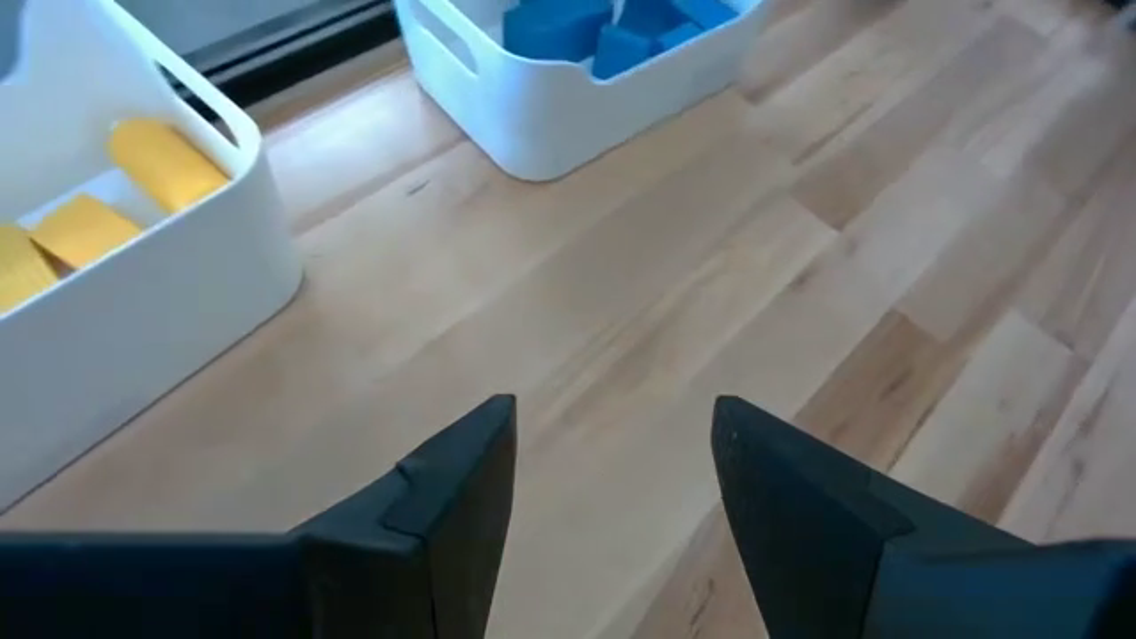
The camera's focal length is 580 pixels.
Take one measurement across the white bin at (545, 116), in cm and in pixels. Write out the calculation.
Real span ≈ 18.0 cm
Edges: (425, 90), (721, 90)
Apparent span = 721 - 425 = 296 px
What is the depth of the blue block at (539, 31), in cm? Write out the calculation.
Real span ≈ 5.8 cm
Edges: (503, 31), (599, 31)
Apparent span = 599 - 503 = 96 px
Distance = focal length × real span / apparent span = 580 × 5.8 / 96 = 35.0 cm
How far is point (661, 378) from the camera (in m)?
0.26
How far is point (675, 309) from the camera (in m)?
0.28
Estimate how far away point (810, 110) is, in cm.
36.2
